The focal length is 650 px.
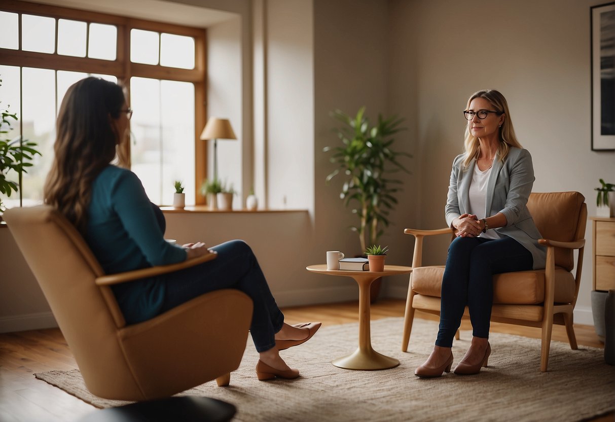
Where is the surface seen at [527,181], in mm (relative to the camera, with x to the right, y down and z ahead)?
(1029, -139, 3053)

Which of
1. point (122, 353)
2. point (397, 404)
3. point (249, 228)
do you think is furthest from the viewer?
point (249, 228)

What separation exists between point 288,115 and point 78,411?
11.5 ft

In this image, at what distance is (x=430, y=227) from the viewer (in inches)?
214

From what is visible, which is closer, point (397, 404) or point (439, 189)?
point (397, 404)

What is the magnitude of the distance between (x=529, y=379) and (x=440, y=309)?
18.8 inches

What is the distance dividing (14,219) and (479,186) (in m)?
2.10

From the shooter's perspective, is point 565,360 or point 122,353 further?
point 565,360

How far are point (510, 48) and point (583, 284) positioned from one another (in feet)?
5.84

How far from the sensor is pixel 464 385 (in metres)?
2.65

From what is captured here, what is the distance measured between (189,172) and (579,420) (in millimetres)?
4341

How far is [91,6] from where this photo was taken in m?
5.18

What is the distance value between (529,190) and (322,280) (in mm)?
2645

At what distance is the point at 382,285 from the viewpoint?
5723mm

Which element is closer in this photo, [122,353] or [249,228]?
[122,353]

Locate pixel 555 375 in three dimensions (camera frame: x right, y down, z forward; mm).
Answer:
(1075, 710, 2826)

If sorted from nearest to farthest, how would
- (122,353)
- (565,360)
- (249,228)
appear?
(122,353), (565,360), (249,228)

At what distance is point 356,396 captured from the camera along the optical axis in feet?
8.23

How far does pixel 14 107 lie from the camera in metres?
4.88

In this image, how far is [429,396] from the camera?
2480 mm

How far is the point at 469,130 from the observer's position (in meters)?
3.28

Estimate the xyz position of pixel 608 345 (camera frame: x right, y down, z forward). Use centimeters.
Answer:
(139, 62, 302)

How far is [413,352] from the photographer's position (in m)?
3.37
